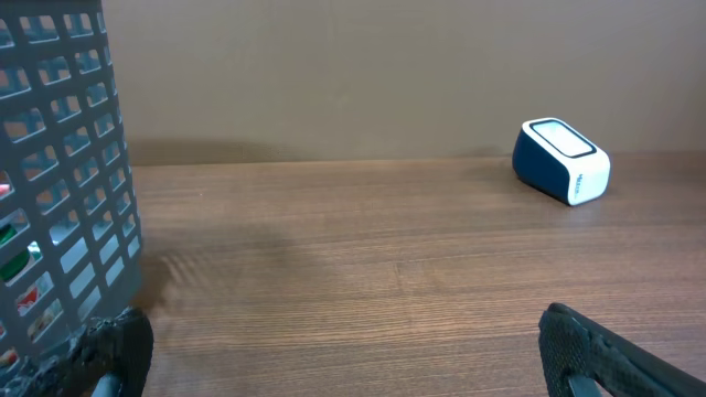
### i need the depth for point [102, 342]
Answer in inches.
2.9

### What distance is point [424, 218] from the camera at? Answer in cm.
46.1

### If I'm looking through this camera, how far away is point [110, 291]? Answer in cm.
29.4

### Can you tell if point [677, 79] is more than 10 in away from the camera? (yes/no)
Yes

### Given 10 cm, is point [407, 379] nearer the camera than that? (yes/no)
No

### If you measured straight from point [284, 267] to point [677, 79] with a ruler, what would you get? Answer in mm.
713

